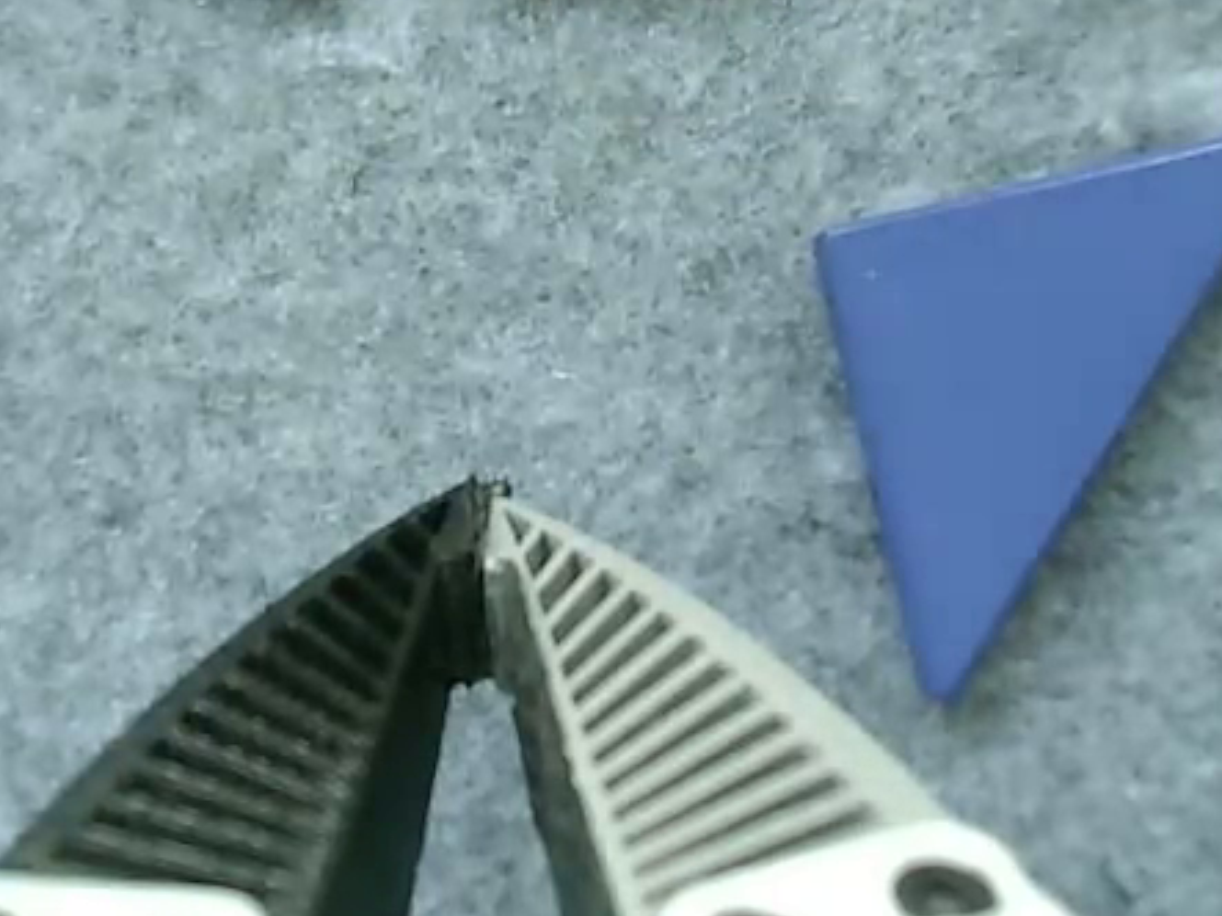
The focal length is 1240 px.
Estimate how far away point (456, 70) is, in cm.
13.9
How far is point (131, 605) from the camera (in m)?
0.141
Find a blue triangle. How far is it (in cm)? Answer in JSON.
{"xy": [1008, 321], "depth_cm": 11.8}
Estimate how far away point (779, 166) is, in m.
0.132
